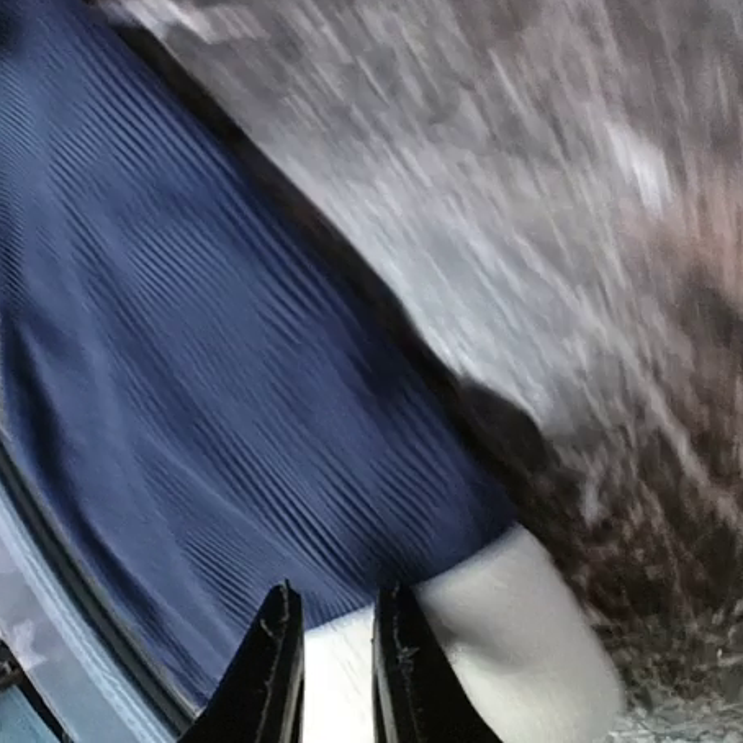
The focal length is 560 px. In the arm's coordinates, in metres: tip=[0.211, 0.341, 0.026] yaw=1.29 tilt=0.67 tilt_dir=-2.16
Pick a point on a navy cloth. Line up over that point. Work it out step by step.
Navy cloth: pixel (228, 436)
Going straight down, the gripper lands at: (364, 609)
Error right in the picture: about -0.032 m
Error up in the picture: about 0.029 m
Picture right, in the arm's axes = (cos(yaw), sin(yaw)) = (cos(1.29), sin(1.29)) = (0.277, 0.961)
Picture up, in the arm's axes = (-sin(yaw), cos(yaw)) = (-0.961, 0.277)
Move = error right * picture right + error up * picture up = -0.032 * (0.277, 0.961) + 0.029 * (-0.961, 0.277) = (-0.037, -0.023) m
Goal = tip + move = (0.211, 0.341) + (-0.037, -0.023) = (0.174, 0.318) m
Distance to move = sqrt((-0.037)^2 + (-0.023)^2) = 0.044 m
Already lined up (within 0.02 m)? 0.044 >= 0.02, so no
